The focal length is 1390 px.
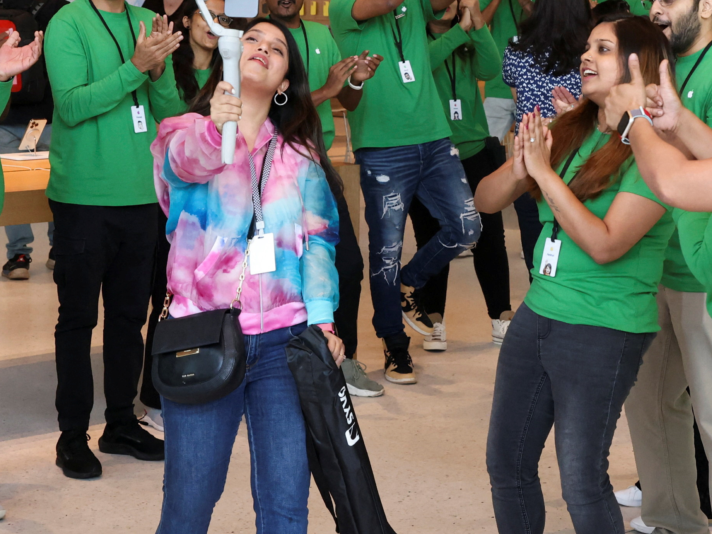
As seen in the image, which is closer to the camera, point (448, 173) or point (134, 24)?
point (134, 24)

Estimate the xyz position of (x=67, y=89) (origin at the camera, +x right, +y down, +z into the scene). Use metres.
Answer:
(-0.93, -0.57, 4.40)

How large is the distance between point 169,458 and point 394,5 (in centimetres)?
299

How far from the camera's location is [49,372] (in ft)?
18.9

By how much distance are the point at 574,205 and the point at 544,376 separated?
397 mm

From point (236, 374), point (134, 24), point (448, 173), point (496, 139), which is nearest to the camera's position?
point (236, 374)

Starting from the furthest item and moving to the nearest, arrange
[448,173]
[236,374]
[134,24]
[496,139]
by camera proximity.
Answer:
[496,139] > [448,173] > [134,24] > [236,374]

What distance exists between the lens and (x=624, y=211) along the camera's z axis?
308 cm

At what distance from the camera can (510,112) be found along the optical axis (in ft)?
24.6

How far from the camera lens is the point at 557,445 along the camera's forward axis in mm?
3204

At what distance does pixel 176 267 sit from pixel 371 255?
275cm

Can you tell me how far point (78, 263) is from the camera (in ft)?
14.8

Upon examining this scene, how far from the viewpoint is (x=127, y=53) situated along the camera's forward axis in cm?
451

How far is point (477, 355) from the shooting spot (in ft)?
20.7

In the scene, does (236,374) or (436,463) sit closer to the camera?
(236,374)

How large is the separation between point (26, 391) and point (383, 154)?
1.76 m

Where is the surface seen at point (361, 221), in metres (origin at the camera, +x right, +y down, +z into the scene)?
(0.03, -0.29, 8.98)

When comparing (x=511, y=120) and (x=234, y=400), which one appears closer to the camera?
(x=234, y=400)

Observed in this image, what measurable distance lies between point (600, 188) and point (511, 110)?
4367mm

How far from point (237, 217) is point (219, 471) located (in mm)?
585

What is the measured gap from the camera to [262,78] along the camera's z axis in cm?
305

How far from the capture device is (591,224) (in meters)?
3.10

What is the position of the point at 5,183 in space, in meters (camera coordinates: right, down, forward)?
(-1.26, -0.30, 4.89)
